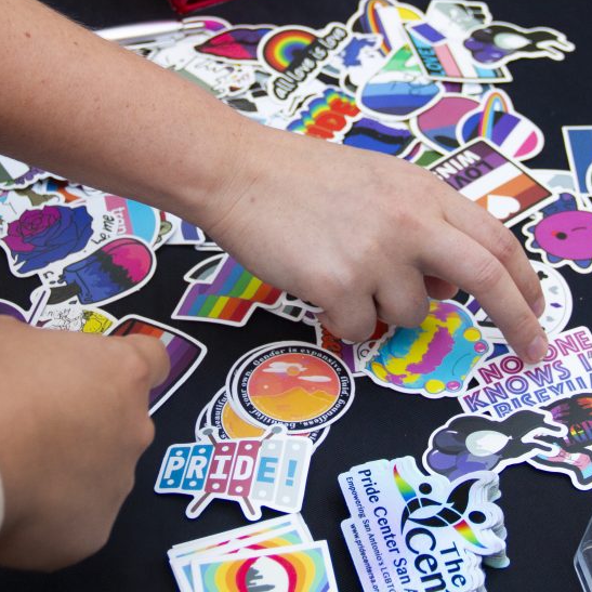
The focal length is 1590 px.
The object referred to as the circular sticker at (240, 424) is roughly 5.4 cm long.
The estimated depth of the circular sticker at (240, 424) from the camera is 68.9 cm.
